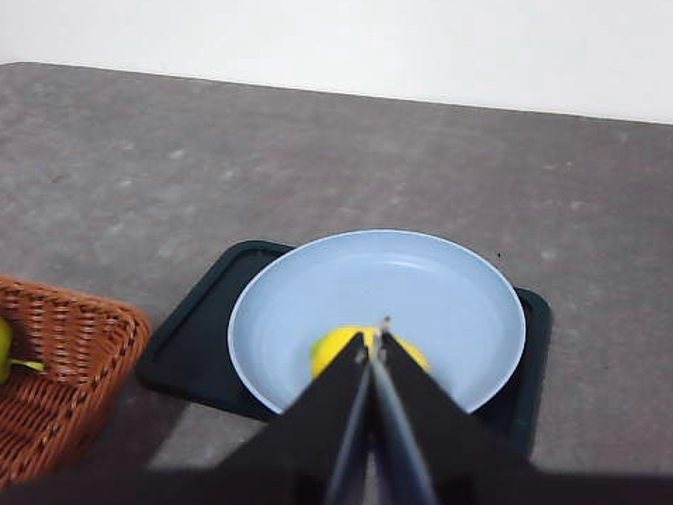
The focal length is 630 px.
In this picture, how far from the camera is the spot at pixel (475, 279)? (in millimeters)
466 millimeters

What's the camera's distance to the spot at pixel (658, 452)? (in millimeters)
369 millimeters

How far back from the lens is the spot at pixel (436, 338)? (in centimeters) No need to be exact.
44 centimeters

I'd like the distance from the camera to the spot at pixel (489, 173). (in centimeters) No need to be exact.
63 centimeters

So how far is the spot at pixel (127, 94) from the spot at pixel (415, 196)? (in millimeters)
452 millimeters

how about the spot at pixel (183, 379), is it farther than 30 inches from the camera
nope

